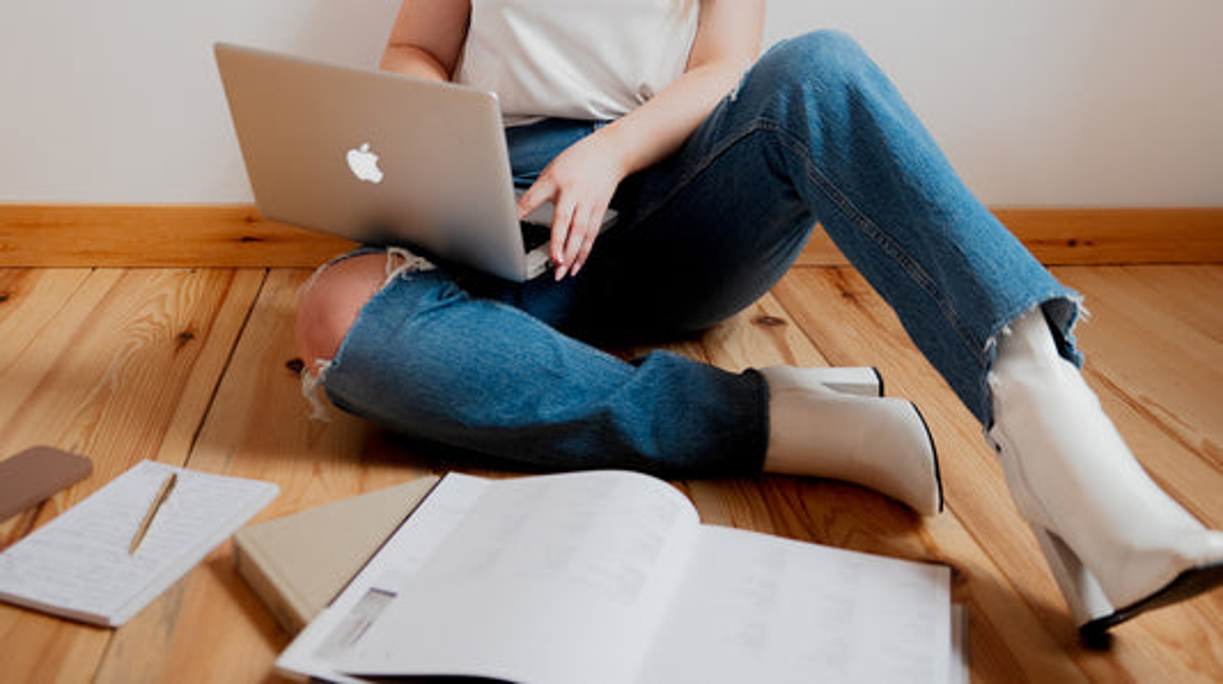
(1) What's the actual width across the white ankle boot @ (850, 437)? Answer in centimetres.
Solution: 8.1 centimetres
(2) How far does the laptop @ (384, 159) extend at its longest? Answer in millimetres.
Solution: 343 millimetres
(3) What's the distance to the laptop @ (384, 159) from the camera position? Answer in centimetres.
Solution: 129.4 centimetres
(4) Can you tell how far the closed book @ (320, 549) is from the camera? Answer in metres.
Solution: 1.184 metres
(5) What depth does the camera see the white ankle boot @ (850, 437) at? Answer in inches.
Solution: 52.9 inches
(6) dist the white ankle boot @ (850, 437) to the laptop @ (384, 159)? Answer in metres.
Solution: 0.459 metres
